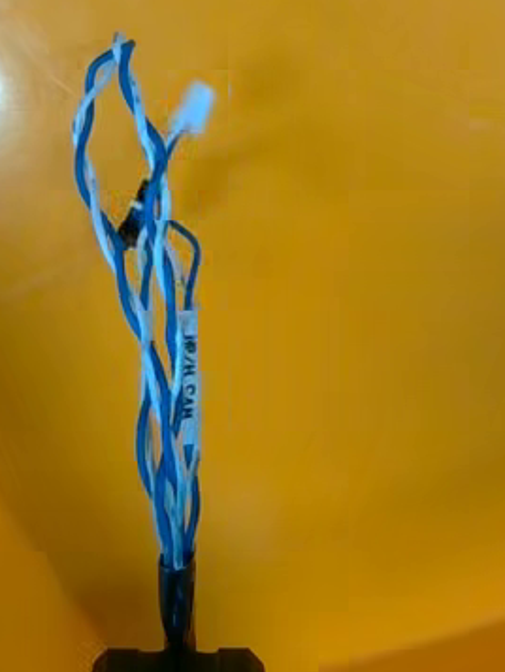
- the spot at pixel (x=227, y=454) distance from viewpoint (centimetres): 18.6
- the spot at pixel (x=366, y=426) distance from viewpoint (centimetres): 18.1
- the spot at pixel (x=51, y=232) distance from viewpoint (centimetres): 16.5
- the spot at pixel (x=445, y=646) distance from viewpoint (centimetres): 20.2
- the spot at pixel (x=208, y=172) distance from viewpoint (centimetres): 15.8
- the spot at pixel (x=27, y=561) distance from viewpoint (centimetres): 19.7
